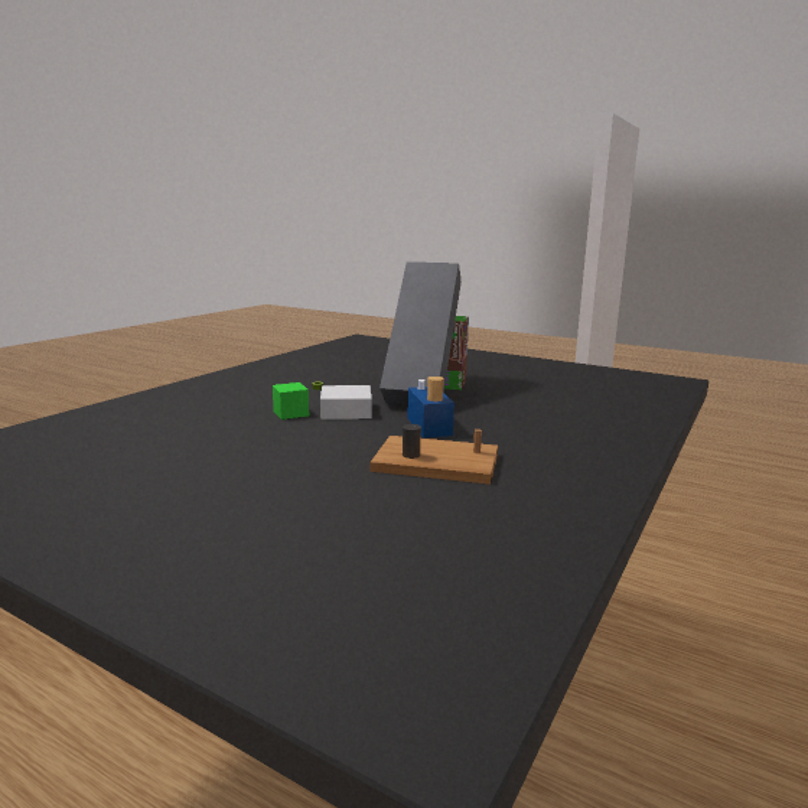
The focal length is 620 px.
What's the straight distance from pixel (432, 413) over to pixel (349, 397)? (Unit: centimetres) 12.5
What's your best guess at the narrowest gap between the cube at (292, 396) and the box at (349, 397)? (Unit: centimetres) 1.6
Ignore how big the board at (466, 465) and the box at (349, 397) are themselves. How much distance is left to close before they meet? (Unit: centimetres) 9.6
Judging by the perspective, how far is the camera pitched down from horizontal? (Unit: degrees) 17
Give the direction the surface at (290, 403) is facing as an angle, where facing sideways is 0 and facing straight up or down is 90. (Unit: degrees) 0
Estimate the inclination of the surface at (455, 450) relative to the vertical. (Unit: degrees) 90
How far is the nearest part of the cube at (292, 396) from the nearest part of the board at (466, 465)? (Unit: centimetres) 14.7
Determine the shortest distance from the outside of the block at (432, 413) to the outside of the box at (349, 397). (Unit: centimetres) 4.7
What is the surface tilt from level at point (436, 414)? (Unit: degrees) 90
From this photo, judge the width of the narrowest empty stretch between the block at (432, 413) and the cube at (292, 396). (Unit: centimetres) 13.0
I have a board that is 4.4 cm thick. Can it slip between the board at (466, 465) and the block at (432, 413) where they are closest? nope
